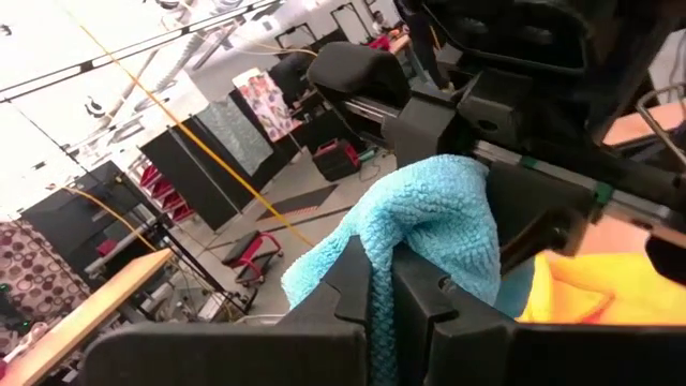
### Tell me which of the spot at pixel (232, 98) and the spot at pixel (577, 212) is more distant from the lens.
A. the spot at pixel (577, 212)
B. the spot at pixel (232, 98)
B

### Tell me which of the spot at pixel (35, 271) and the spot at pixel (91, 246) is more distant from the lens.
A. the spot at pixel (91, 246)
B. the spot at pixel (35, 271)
B

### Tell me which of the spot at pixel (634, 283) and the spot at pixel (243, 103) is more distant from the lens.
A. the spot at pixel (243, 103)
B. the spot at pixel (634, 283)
A

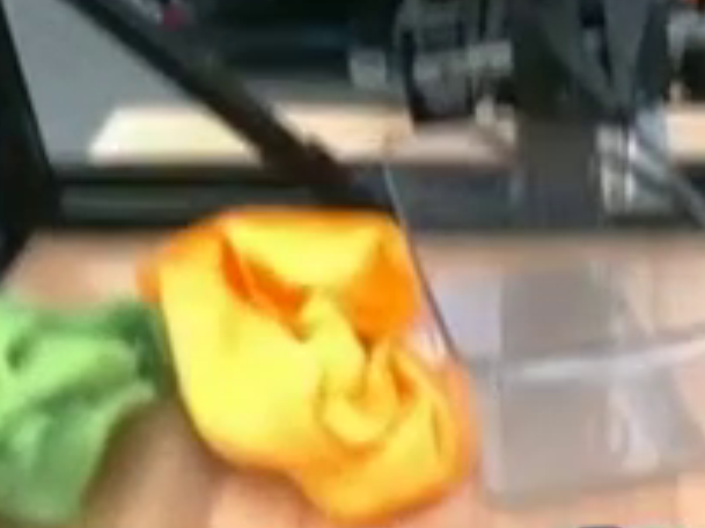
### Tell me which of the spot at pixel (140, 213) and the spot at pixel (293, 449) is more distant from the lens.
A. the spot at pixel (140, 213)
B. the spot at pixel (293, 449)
A

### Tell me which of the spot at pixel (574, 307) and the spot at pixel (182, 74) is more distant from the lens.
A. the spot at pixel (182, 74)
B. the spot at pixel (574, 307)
A

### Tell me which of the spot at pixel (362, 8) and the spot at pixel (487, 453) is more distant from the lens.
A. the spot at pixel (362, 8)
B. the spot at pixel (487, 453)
A

